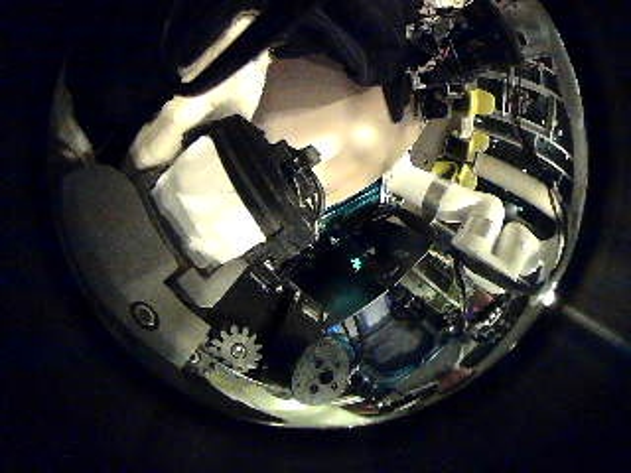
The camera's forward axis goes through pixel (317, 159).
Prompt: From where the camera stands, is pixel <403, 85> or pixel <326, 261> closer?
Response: pixel <403, 85>

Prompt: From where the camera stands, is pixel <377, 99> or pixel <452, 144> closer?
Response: pixel <377, 99>

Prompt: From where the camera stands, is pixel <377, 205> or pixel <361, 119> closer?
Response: pixel <361, 119>

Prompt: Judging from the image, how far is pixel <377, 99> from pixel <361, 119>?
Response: 46 mm

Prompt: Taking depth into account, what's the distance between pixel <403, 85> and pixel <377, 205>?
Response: 346 mm

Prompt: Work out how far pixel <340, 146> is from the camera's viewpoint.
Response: 218 mm

